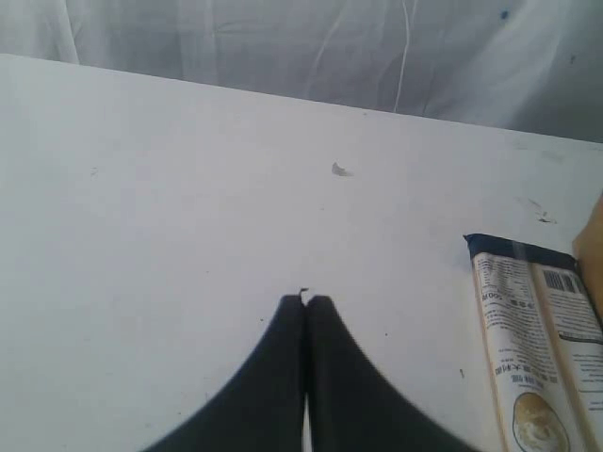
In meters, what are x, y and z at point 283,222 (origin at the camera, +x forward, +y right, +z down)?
(0.437, -0.016, 0.016)

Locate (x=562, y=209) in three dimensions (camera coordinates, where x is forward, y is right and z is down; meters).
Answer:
(0.521, 0.292, 0.005)

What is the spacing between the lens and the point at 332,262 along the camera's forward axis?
1.303ft

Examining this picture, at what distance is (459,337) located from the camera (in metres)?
0.344

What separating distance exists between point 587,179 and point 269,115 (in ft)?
1.379

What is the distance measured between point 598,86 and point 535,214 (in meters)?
0.358

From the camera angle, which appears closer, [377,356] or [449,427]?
[449,427]

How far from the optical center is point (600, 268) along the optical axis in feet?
1.201

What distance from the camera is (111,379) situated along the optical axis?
0.283 metres

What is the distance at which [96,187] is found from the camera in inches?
17.69

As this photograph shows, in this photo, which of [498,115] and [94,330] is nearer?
[94,330]

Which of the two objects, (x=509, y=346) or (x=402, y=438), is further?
(x=509, y=346)

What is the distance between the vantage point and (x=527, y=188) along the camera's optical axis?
552 mm

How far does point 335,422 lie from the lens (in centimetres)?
6.6

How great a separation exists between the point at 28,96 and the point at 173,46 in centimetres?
25.8

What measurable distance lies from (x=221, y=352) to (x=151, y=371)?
1.75 inches

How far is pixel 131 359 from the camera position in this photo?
295mm

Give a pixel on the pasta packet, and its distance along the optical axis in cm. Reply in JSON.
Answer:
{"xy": [536, 348], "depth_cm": 30.9}
